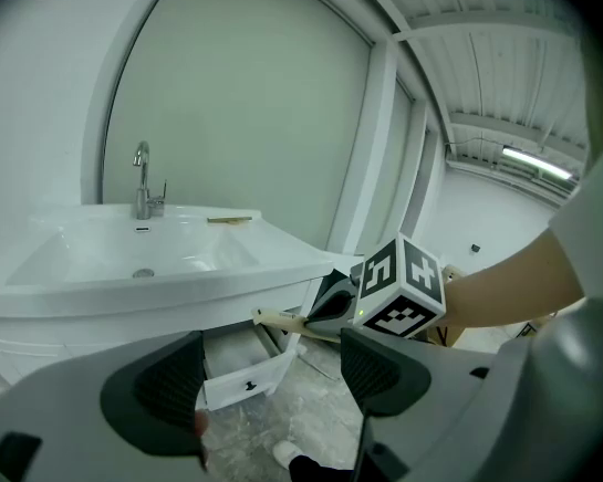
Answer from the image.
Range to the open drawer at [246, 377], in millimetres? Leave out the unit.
354

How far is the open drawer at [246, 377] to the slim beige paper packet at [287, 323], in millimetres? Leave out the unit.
297

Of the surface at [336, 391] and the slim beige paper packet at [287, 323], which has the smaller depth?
slim beige paper packet at [287, 323]

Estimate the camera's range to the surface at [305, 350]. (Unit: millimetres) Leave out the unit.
875

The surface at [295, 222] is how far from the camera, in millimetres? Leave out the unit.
1151

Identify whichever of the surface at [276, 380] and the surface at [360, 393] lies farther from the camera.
surface at [276, 380]

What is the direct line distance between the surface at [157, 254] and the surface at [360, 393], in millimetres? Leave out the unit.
637

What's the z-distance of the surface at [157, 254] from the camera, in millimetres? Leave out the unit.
442

